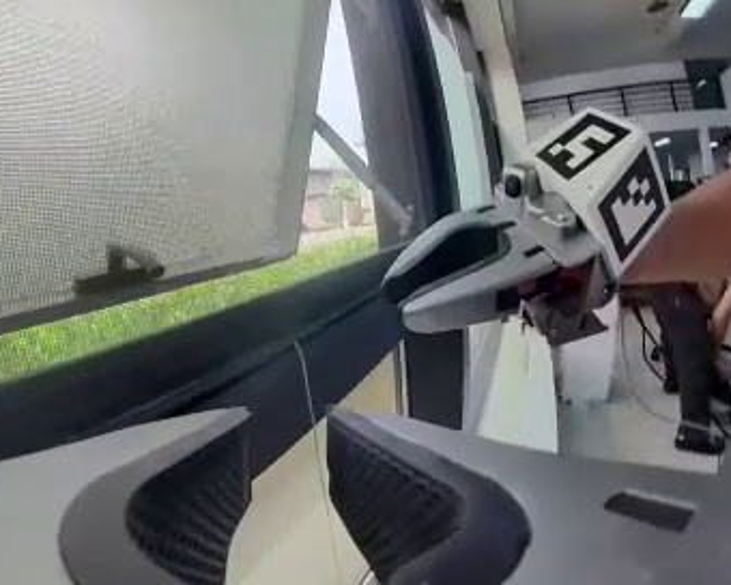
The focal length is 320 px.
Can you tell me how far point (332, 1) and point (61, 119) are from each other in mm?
571

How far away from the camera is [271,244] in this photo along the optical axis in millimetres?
670

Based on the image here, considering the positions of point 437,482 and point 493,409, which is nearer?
point 437,482

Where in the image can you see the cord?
(308, 392)

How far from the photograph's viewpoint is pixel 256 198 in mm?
601

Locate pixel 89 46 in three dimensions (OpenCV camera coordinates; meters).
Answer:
(-0.320, -0.297, 0.232)

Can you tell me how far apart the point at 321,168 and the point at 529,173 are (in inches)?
20.35

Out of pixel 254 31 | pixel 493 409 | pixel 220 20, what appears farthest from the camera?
pixel 493 409

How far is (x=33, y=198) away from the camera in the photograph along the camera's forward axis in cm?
24.5

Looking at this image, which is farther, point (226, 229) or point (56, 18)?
point (226, 229)

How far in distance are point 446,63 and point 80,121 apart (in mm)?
1602

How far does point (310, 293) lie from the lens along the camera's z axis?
24.3 cm

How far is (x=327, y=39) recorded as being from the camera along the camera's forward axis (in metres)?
0.556

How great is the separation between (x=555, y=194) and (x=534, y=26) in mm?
3823

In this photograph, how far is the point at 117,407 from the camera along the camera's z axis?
0.372 ft

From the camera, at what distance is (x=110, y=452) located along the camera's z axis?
0.061 meters

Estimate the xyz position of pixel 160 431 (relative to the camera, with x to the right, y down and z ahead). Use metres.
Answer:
(-0.057, 0.042, 0.079)

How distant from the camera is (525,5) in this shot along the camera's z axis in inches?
86.29
